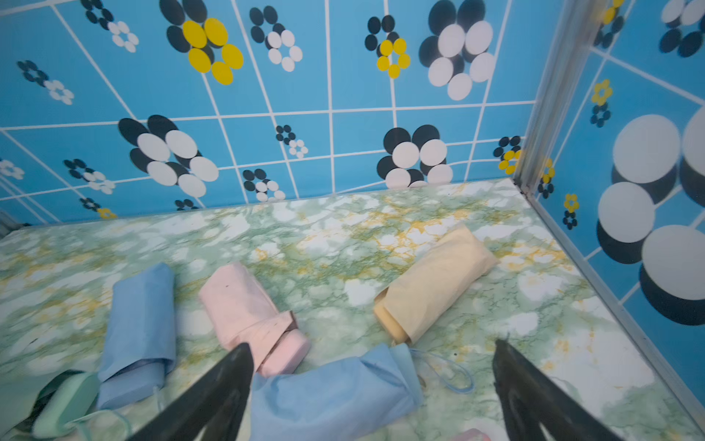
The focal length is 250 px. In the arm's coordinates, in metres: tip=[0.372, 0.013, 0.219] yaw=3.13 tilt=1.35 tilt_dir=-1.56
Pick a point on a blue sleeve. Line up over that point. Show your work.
Blue sleeve: at (335, 393)
Spot straight below the gripper: below the picture
Error right in the picture ≈ -0.042 m
Error up in the picture ≈ 0.038 m
Picture right, in the arm's axes = (cos(yaw), sin(yaw)) = (cos(3.13), sin(3.13)) = (-1.000, 0.012)
Picture up, in the arm's axes = (-sin(yaw), cos(yaw)) = (-0.012, -1.000)
Move = error right × picture right + error up × picture up = -0.042 × (-1.000, 0.012) + 0.038 × (-0.012, -1.000) = (0.042, -0.039) m
Goal = tip + move = (0.372, 0.013) + (0.042, -0.039) = (0.414, -0.026) m
Length of the move = √(0.042² + (-0.039)²) = 0.057 m
Already lined up (within 0.02 m)? 0.057 ≥ 0.02, so no
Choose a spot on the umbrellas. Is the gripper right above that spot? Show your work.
Umbrellas: at (290, 351)
Spot straight below the gripper: below the picture
Error right in the picture ≈ -0.102 m
Error up in the picture ≈ 0.084 m
Picture right, in the arm's axes = (cos(yaw), sin(yaw)) = (cos(3.13), sin(3.13)) = (-1.000, 0.012)
Picture up, in the arm's axes = (-sin(yaw), cos(yaw)) = (-0.012, -1.000)
Move = error right × picture right + error up × picture up = -0.102 × (-1.000, 0.012) + 0.084 × (-0.012, -1.000) = (0.101, -0.085) m
Goal = tip + move = (0.372, 0.013) + (0.101, -0.085) = (0.473, -0.072) m
Length of the move = √(0.101² + (-0.085)²) = 0.132 m
Lined up (within 0.02 m)? 0.132 ≥ 0.02, so no
